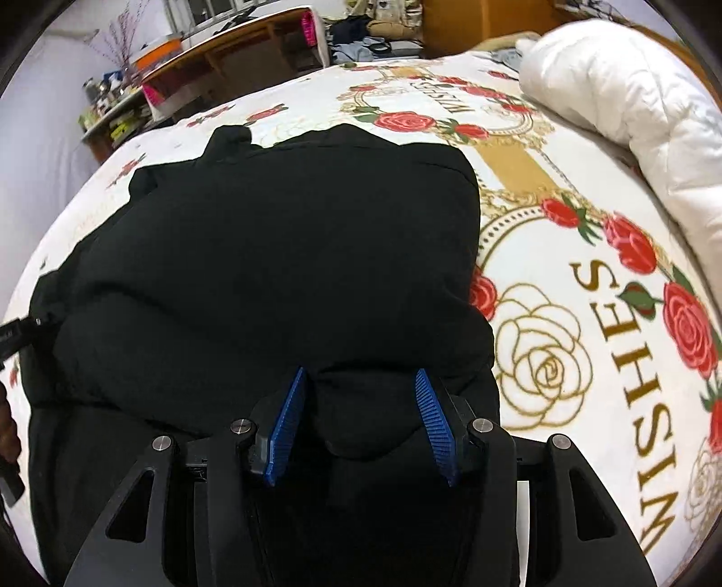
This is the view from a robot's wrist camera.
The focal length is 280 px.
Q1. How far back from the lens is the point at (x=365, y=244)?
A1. Depth: 5.1 inches.

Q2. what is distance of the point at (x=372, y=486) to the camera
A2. 4.2 inches.

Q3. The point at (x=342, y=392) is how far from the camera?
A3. The point at (x=342, y=392) sits about 4.6 inches away.

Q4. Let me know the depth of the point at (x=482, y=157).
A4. Around 10.9 inches.

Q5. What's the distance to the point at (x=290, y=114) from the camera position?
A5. Depth: 17.6 inches.

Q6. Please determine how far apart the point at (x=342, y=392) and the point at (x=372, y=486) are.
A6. That's roughly 1.9 inches.

